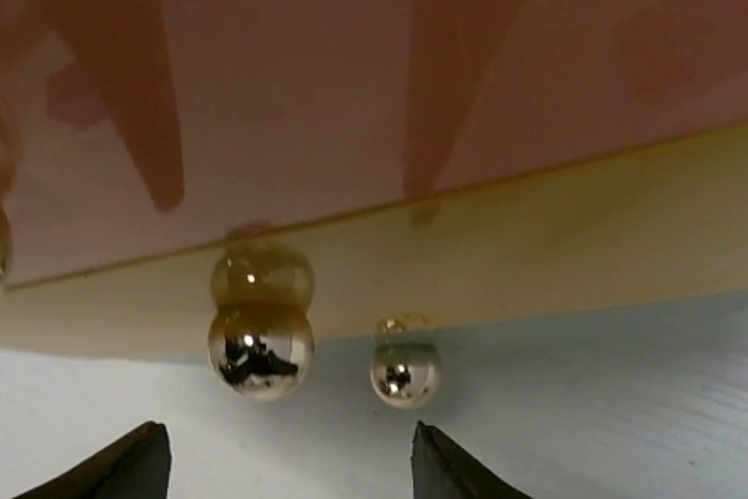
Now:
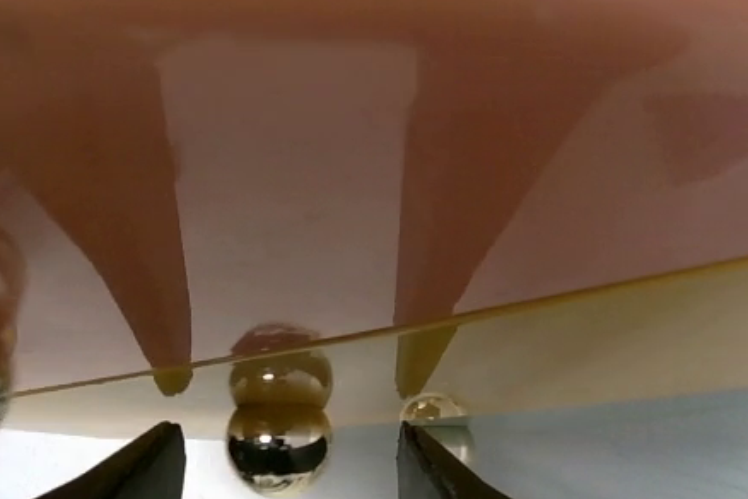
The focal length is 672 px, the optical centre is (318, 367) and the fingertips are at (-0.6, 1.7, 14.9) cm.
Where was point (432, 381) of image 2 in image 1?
[406, 287]
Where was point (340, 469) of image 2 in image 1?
[310, 388]
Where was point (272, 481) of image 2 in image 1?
[254, 382]
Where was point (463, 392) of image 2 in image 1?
[433, 302]
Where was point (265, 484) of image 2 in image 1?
[247, 385]
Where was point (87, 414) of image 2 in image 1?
[65, 321]
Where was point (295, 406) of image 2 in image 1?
[278, 308]
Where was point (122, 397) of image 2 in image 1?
[101, 299]
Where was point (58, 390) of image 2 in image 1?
[42, 285]
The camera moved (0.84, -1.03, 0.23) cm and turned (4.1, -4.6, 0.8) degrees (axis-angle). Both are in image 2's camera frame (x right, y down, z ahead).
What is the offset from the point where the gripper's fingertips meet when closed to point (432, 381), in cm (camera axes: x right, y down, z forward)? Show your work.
Match in image 1: (406, 287)
Lens distortion: small
Without the rotation = (406, 287) rotated by (-4.1, 4.6, -0.8) degrees = (460, 333)
Disparity in y = 333 − 381 = -48 px
Pixels from centre = 333 − 367 = -34 px
Depth = (focal length × move down − pixels from centre × move ahead) ÷ disparity = (672 × (-1.03) − (-34) × 0.23) ÷ (-48) = (-692.16 − (-7.82)) ÷ (-48) = -684.34 ÷ (-48) = 14.3 cm
Right of the camera = (x − centre x) × depth ÷ focal length = (432 − 318) × 14.3 ÷ 672 = 2.4 cm
Down from the camera = (y − centre y) × depth ÷ focal length = (381 − 367) × 14.3 ÷ 672 = 0.3 cm
From the fingertips = (right, down, depth) − fingertips = (2.4, 0.3, 14.3) − (-0.6, 1.7, 14.9) = (3.0, -1.4, -0.6) cm
Would the fingertips close on that exact spot? maybe
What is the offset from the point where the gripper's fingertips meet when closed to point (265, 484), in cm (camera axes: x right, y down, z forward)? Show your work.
Match in image 1: (247, 385)
Lens distortion: small
Without the rotation = (247, 385) rotated by (-4.1, 4.6, -0.8) degrees = (302, 434)
Disparity in y = 434 − 484 = -50 px
Pixels from centre = 434 − 367 = 67 px
Depth = (focal length × move down − pixels from centre × move ahead) ÷ disparity = (672 × (-1.03) − 67 × 0.23) ÷ (-50) = (-692.16 − 15.41) ÷ (-50) = -707.57 ÷ (-50) = 14.2 cm
Right of the camera = (x − centre x) × depth ÷ focal length = (265 − 318) × 14.2 ÷ 672 = -1.1 cm
Down from the camera = (y − centre y) × depth ÷ focal length = (484 − 367) × 14.2 ÷ 672 = 2.5 cm
From the fingertips = (right, down, depth) − fingertips = (-1.1, 2.5, 14.2) − (-0.6, 1.7, 14.9) = (-0.5, 0.8, -0.7) cm
Would the fingertips close on that exact spot? yes
